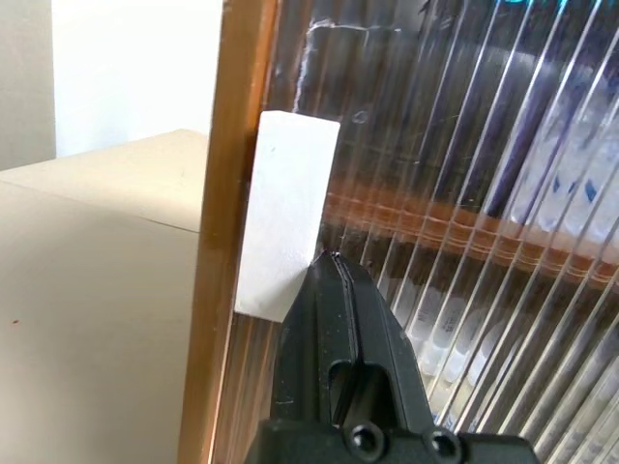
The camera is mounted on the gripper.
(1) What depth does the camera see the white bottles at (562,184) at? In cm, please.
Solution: Around 9.7 cm
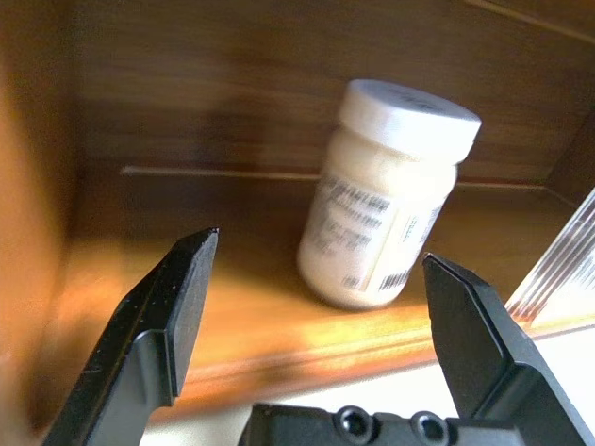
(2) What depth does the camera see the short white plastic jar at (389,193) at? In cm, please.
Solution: Around 13.6 cm
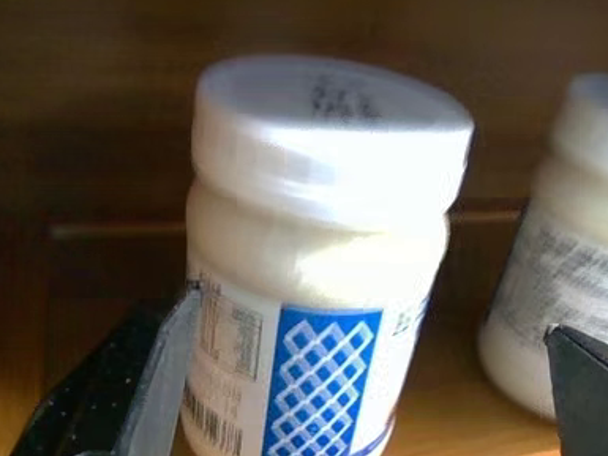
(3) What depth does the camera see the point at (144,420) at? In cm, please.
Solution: Around 7.5 cm
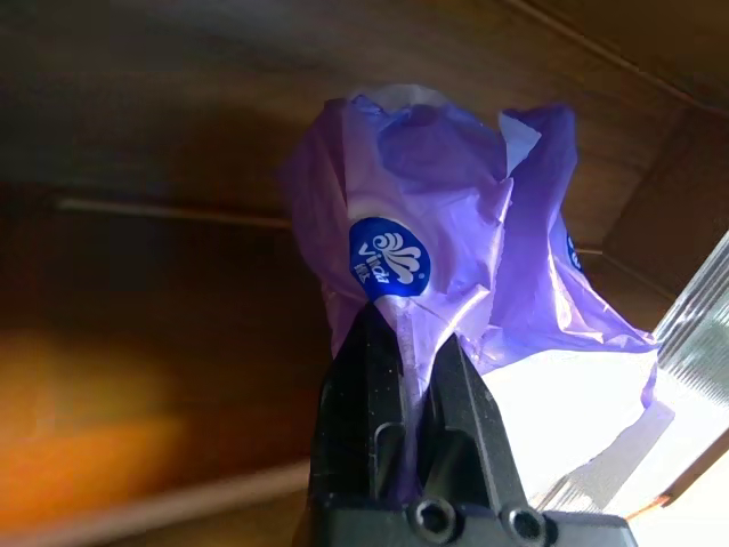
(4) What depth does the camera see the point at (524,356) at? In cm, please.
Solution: Around 10.3 cm
